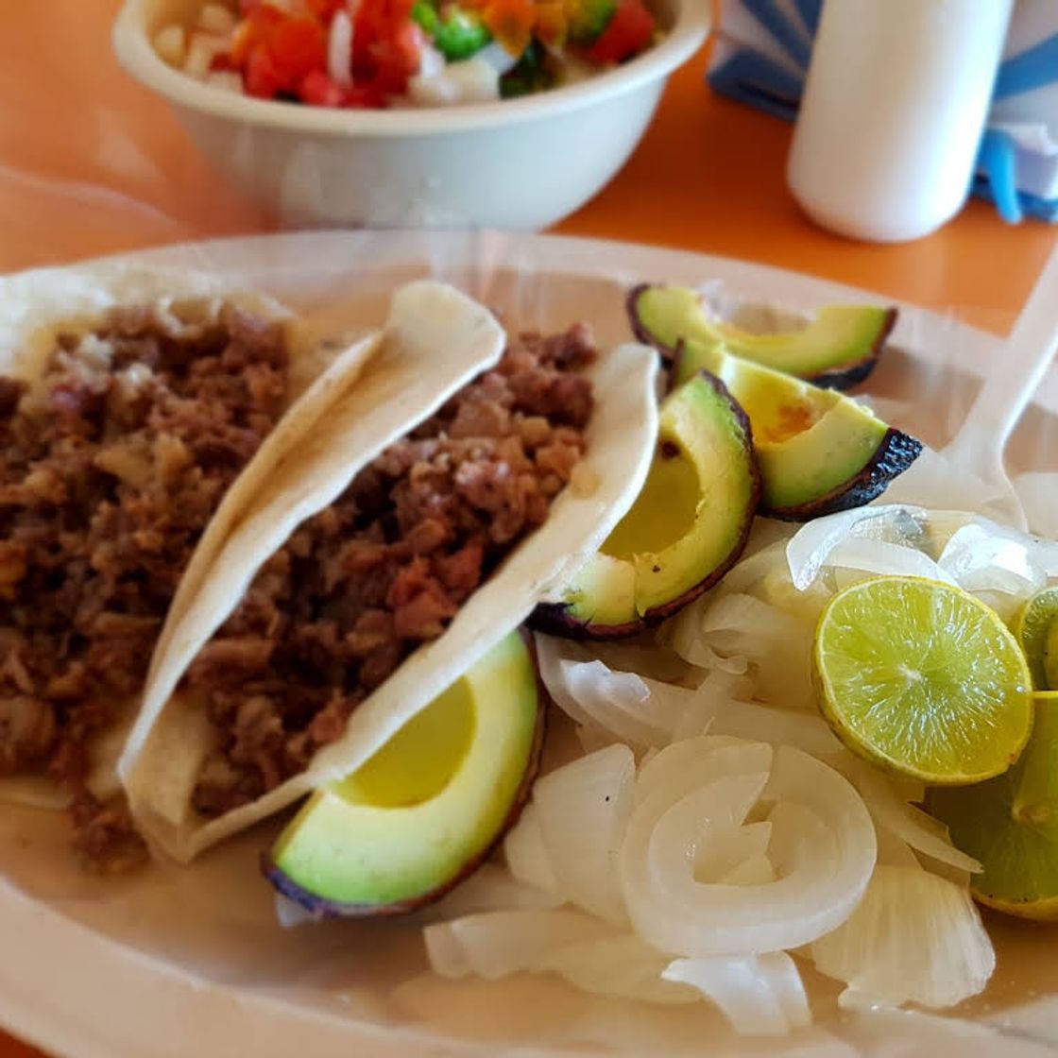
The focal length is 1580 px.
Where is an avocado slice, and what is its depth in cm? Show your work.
Position in the image: (421, 798)
Edge pixels: (302, 906), (536, 690)
Apparent size = √((536 − 302)² + (906 − 690)²) = 318 px
Real size ≈ 5.7 cm
Depth = focal length × real size / apparent size = 1580 × 5.7 / 318 = 28.3 cm
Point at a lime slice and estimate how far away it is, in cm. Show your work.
Position in the image: (923, 680)
Edge pixels: (823, 610), (1020, 750)
Apparent size = √((1020 − 823)² + (750 − 610)²) = 242 px
Real size ≈ 4.2 cm
Depth = focal length × real size / apparent size = 1580 × 4.2 / 242 = 27.4 cm
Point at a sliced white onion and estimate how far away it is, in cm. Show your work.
Position in the image: (796, 854)
Edge pixels: (622, 878), (873, 837)
Apparent size = √((873 − 622)² + (878 − 837)²) = 254 px
Real size ≈ 4.4 cm
Depth = focal length × real size / apparent size = 1580 × 4.4 / 254 = 27.4 cm
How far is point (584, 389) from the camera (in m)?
0.35
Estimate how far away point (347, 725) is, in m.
0.29
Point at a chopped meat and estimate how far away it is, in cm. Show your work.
Position in the image: (389, 563)
Edge pixels: (195, 804), (588, 334)
Apparent size = √((588 − 195)² + (804 − 334)²) = 613 px
Real size ≈ 12.2 cm
Depth = focal length × real size / apparent size = 1580 × 12.2 / 613 = 31.4 cm
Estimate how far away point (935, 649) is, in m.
0.28
